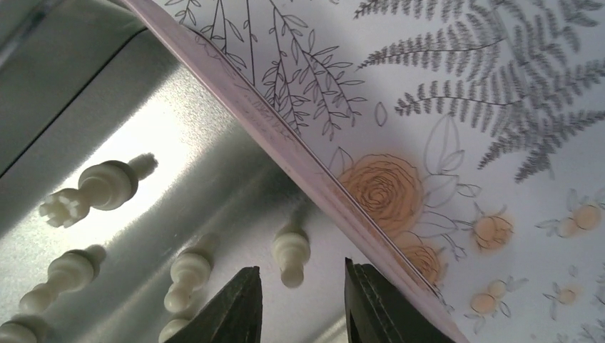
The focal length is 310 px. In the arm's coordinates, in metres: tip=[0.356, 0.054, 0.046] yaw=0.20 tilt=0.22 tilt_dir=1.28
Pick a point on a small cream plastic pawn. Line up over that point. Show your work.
Small cream plastic pawn: pixel (290, 249)
Where the gripper would land: (303, 241)
Offset right in the picture ≈ -0.005 m
Offset up in the picture ≈ -0.002 m
Picture right, in the arm's axes = (cos(yaw), sin(yaw)) = (cos(0.20), sin(0.20)) = (0.980, 0.199)
Picture up, in the arm's axes = (-sin(yaw), cos(yaw)) = (-0.199, 0.980)
Move = offset right · picture right + offset up · picture up = -0.005 · (0.980, 0.199) + (-0.002) · (-0.199, 0.980) = (-0.005, -0.003) m
New position = tip + move = (0.356, 0.054) + (-0.005, -0.003) = (0.351, 0.051) m
Distance to move = √((-0.005)² + (-0.003)²) = 0.006 m
Already lined up (within 0.02 m)? 0.006 < 0.02, so yes
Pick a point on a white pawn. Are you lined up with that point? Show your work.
White pawn: pixel (70, 268)
Where the gripper would land: (303, 241)
Offset right in the picture ≈ -0.092 m
Offset up in the picture ≈ -0.007 m
Picture right, in the arm's axes = (cos(yaw), sin(yaw)) = (cos(0.20), sin(0.20)) = (0.980, 0.199)
Picture up, in the arm's axes = (-sin(yaw), cos(yaw)) = (-0.199, 0.980)
Move = offset right · picture right + offset up · picture up = -0.092 · (0.980, 0.199) + (-0.007) · (-0.199, 0.980) = (-0.089, -0.025) m
New position = tip + move = (0.356, 0.054) + (-0.089, -0.025) = (0.267, 0.029) m
Distance to move = √((-0.089)² + (-0.025)²) = 0.092 m
Lined up (within 0.02 m)? 0.092 ≥ 0.02, so no
